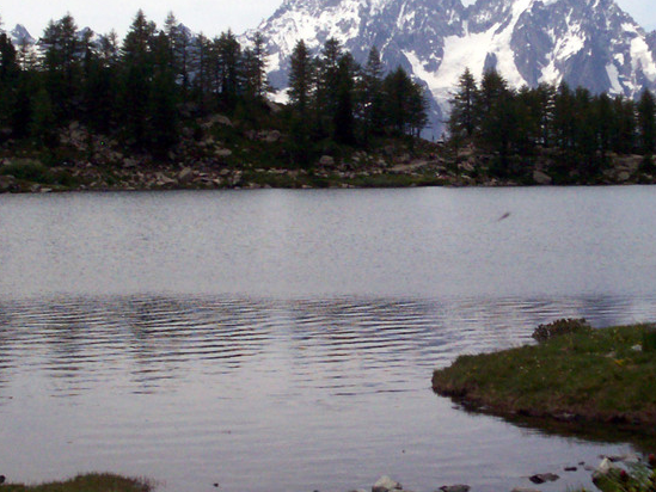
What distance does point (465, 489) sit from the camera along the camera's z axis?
18.9 metres

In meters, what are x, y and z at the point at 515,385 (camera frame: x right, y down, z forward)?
(6.35, 4.72, 26.27)

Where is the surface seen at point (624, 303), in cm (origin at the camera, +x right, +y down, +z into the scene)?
(1600, 314, 4151)

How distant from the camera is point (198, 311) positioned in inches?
1717

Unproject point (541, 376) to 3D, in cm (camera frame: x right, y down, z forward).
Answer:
(726, 444, 2626)

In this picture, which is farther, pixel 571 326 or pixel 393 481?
pixel 571 326

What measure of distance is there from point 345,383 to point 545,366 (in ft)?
23.7

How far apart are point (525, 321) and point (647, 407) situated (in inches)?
586

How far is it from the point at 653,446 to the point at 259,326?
2206cm

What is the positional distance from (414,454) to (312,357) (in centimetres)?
1174

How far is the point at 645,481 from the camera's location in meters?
10.2

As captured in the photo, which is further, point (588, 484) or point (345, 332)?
point (345, 332)

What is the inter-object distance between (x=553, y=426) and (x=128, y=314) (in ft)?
86.3

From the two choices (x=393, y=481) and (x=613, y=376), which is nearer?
(x=393, y=481)

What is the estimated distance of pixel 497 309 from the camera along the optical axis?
4150 centimetres

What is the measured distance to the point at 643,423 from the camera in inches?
898

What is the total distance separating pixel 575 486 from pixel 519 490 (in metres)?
1.34

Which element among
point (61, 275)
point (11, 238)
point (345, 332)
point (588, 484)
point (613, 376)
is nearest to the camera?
point (588, 484)

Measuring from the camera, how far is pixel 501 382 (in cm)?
2676

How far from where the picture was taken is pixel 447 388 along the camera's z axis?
27.5 metres

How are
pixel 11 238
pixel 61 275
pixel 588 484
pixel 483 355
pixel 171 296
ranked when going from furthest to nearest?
pixel 11 238 → pixel 61 275 → pixel 171 296 → pixel 483 355 → pixel 588 484

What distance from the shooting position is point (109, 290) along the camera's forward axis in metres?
50.6

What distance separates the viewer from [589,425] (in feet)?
76.4
